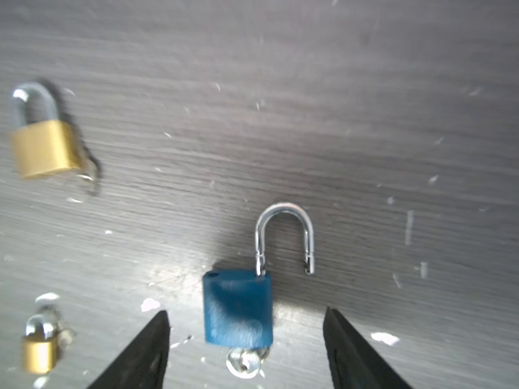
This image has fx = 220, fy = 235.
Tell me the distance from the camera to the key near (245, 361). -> About 130 mm
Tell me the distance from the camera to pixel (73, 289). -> About 138 mm
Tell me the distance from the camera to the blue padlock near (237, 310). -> About 114 mm
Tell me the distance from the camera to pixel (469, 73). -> About 108 mm
